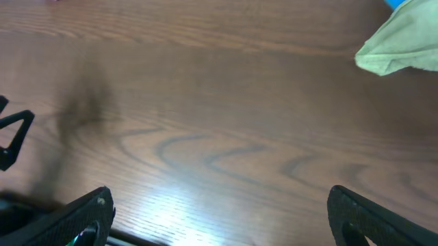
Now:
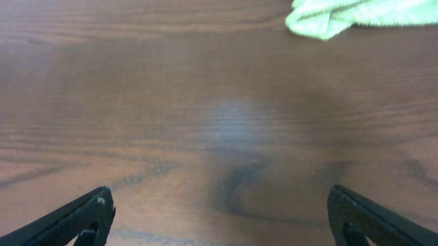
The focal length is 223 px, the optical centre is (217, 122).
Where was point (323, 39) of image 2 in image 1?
[380, 75]
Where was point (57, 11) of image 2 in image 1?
[184, 15]
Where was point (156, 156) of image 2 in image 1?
[253, 140]
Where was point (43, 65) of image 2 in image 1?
[181, 63]
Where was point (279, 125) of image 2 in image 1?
[328, 135]
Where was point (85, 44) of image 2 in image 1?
[206, 50]
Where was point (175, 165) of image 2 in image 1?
[263, 147]
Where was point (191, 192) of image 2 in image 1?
[271, 163]
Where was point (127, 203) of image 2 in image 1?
[236, 162]
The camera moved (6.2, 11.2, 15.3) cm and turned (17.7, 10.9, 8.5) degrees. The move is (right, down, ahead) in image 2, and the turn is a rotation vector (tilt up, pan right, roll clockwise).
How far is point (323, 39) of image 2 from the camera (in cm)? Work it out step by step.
Match in image 1: (380, 75)
Lens distortion: small
With the camera's turn undone = (380, 75) rotated by (-17.7, -10.9, -8.5) degrees = (316, 128)
Shift in y = 128 - 39 = 89 px
Pixels from centre = 128 - 122 = 6 px
Depth = (focal length * move down - pixels from centre * move ahead) / shift = (223 * 11.2 - 6 * 15.3) / 89 = (2497.6 - 91.8) / 89 = 2405.8 / 89 = 27.0 cm
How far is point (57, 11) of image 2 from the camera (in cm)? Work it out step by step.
Match in image 1: (184, 15)
Lens distortion: small
With the camera's turn undone = (184, 15) rotated by (-17.7, -10.9, -8.5) degrees = (134, 96)
Shift in y = 96 - 11 = 85 px
Pixels from centre = 96 - 122 = -26 px
Depth = (focal length * move down - pixels from centre * move ahead) / shift = (223 * 11.2 - (-26) * 15.3) / 85 = (2497.6 - (-397.8)) / 85 = 2895.4 / 85 = 34.1 cm
